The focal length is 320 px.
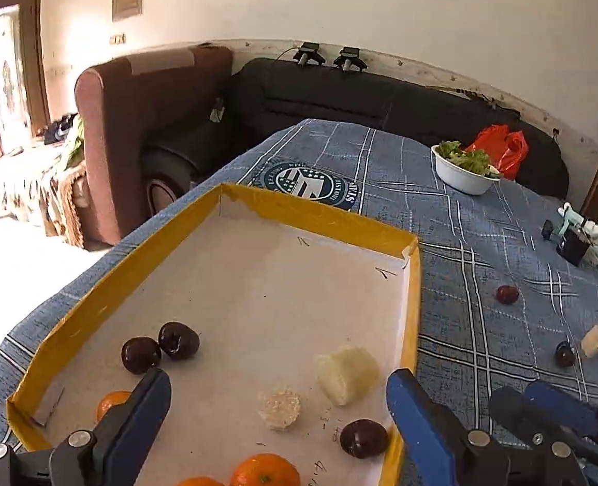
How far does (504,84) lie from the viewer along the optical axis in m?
1.33

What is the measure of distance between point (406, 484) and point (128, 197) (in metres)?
1.50

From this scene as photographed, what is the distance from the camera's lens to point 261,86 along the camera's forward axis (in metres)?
1.52

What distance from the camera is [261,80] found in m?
1.51

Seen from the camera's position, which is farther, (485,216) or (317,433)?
(485,216)

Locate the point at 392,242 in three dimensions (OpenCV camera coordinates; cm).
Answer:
(9.9, -0.2, 33.0)

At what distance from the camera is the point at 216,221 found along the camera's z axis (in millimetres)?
350

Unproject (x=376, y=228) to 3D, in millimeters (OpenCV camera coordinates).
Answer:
(82, -16, 330)

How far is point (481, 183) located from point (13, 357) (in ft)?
2.30

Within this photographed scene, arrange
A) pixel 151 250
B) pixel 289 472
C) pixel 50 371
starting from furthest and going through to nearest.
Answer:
pixel 151 250 → pixel 50 371 → pixel 289 472

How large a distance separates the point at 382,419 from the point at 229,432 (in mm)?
105

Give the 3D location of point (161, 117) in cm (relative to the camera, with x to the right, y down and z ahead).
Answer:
(-62.3, -60.7, 131.3)

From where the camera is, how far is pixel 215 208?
1.168 feet

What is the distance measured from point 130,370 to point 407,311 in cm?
22.1

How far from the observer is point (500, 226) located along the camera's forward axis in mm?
457

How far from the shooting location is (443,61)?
1.40 metres

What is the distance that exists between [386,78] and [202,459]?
1.73 m

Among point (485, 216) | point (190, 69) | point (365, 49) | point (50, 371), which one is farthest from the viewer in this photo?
point (365, 49)

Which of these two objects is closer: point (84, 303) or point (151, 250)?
point (84, 303)

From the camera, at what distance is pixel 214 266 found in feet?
0.97

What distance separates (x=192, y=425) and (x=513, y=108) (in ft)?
6.45

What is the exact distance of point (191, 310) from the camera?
24.9cm

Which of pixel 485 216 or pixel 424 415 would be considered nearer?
pixel 424 415
